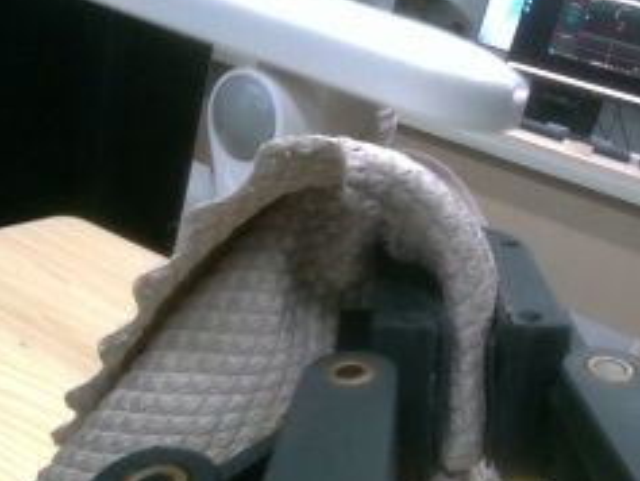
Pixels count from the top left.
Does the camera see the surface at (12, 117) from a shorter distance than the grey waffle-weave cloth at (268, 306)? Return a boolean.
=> False
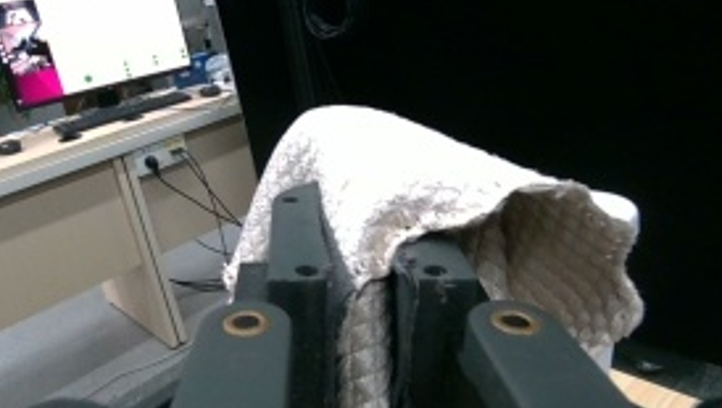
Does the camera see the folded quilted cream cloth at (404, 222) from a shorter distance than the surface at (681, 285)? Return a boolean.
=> True
